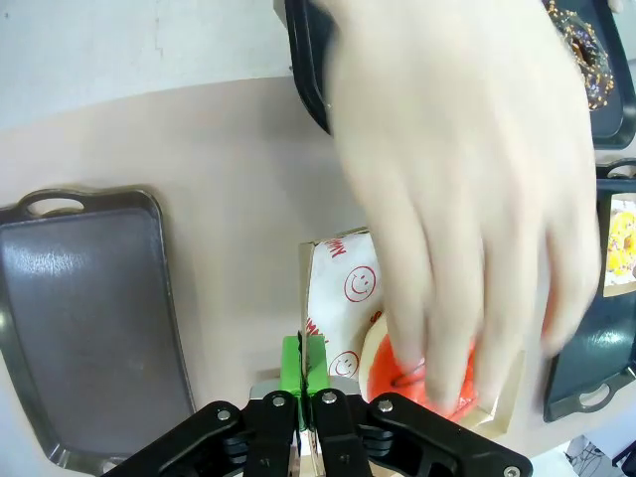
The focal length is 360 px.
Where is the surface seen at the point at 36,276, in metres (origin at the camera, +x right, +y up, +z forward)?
(-0.337, -0.038, 0.351)

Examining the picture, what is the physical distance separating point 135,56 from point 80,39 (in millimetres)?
88

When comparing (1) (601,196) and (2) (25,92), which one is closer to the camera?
(2) (25,92)

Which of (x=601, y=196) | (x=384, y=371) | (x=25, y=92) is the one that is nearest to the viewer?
(x=384, y=371)

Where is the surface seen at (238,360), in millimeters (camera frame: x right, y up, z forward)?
(-84, -131, 393)

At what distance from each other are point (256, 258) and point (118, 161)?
187 mm

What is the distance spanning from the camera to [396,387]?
159 millimetres

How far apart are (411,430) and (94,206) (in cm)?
37.7

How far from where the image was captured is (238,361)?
393 millimetres

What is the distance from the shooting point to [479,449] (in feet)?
0.243

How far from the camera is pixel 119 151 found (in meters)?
0.346

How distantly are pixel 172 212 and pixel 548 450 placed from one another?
28.23 inches

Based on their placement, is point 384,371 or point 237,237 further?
point 237,237

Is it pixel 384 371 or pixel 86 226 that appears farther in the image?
pixel 86 226

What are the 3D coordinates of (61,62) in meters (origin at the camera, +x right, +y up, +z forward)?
(-0.302, 0.221, 0.319)

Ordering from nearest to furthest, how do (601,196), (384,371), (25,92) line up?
(384,371), (25,92), (601,196)

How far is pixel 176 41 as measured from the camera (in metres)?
0.334

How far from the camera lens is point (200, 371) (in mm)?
391

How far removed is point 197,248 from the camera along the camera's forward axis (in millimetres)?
370

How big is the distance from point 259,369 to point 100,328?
0.195 metres

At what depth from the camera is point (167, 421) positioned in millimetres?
392

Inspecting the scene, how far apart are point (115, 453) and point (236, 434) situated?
46.5 centimetres

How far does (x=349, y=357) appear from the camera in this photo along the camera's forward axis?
0.162m
